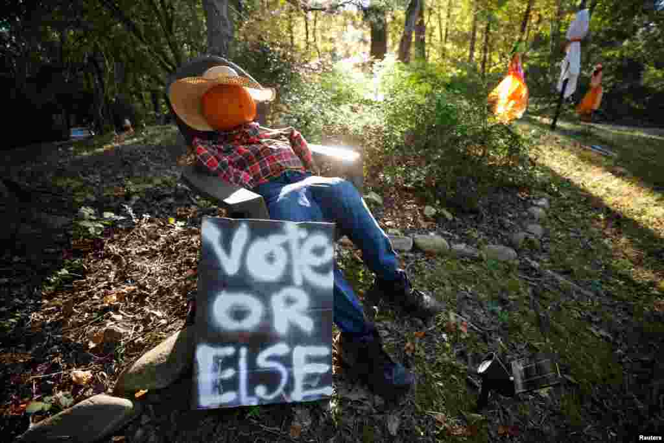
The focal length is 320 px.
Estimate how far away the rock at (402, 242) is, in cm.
271.1
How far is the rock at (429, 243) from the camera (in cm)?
277.5
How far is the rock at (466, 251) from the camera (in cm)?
280.3
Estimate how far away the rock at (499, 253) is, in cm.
288.3
